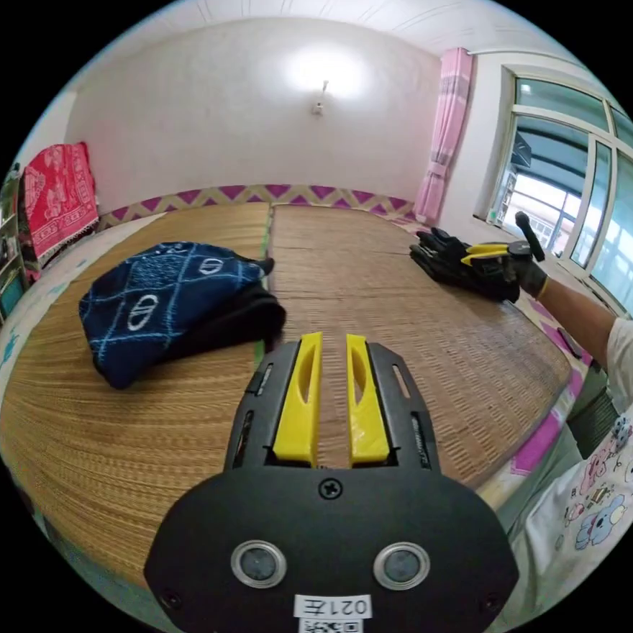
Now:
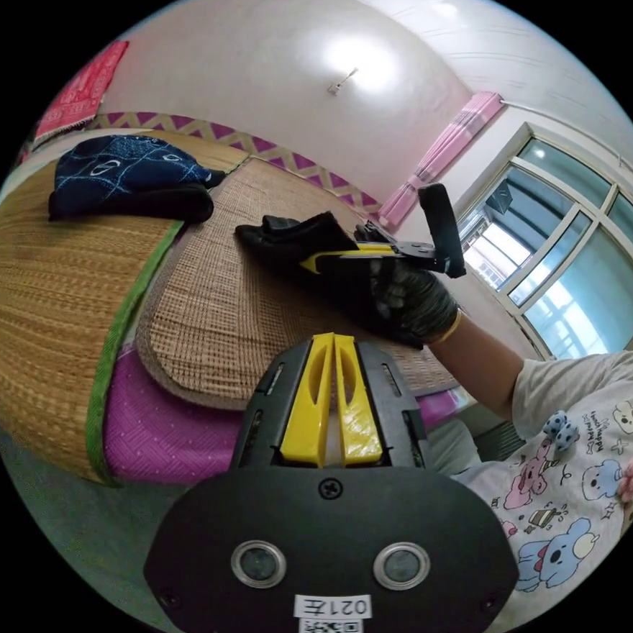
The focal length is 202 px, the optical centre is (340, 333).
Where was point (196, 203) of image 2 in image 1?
[266, 315]
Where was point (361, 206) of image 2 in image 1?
[394, 211]
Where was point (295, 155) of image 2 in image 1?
[312, 187]
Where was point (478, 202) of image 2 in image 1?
[505, 164]
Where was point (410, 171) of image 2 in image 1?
[427, 159]
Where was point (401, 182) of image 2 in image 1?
[423, 173]
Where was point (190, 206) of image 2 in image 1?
[262, 320]
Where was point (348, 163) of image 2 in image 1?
[365, 175]
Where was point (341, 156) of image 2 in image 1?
[355, 171]
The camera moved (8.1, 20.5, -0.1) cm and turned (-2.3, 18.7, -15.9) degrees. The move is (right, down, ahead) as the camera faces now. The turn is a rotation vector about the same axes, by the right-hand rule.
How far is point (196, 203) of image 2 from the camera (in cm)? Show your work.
In image 1: (266, 315)
Lens distortion: too large to triangulate
Estimated depth: about 36.4 cm
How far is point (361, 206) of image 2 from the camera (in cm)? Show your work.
In image 1: (394, 211)
Lens distortion: too large to triangulate
Estimated depth: about 269.7 cm
